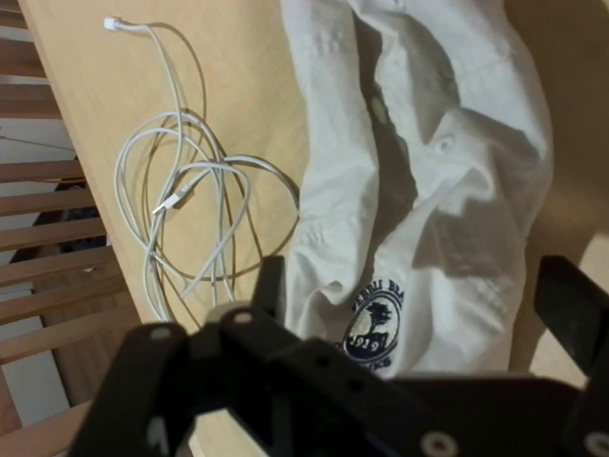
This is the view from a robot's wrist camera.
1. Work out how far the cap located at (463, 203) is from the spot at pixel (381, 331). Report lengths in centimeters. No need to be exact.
8 cm
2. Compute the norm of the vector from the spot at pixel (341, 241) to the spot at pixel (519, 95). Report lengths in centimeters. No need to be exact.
10 cm
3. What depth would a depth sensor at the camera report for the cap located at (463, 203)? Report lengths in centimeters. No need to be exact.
16 cm
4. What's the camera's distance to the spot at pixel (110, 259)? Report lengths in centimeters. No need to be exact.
64 cm
